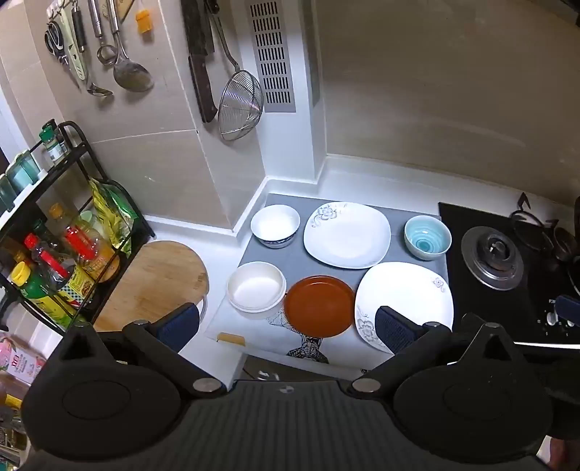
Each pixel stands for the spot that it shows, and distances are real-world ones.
The vector from point column 259, row 337 to point column 401, row 248 has a length of 0.375 metres.
The camera sees point column 69, row 299 at a depth of 0.449 metres.
From the viewpoint of this photo, point column 270, row 186 is 0.756 metres away.
Point column 259, row 337 is at a depth of 0.472 metres.
The Euclidean distance from point column 192, row 268 to point column 270, row 186 measures 0.319 metres.
Relative to the camera, point column 462, row 132 sits at a depth of 0.577 metres.
